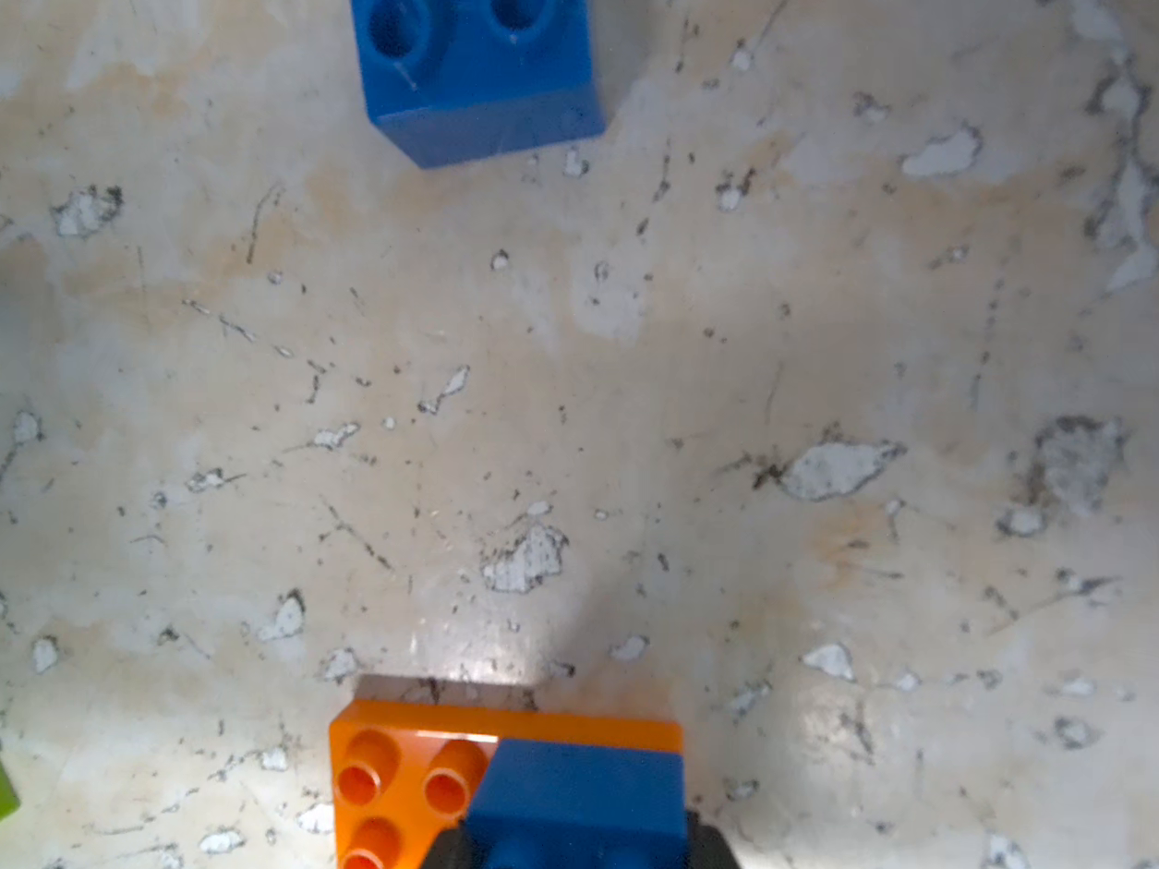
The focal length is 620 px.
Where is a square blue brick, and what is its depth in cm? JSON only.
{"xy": [473, 40], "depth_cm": 7.4}
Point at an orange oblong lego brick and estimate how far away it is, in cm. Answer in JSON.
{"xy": [412, 755], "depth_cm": 10.1}
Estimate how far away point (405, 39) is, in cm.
7.5
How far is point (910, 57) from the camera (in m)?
0.081
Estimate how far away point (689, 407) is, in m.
0.092
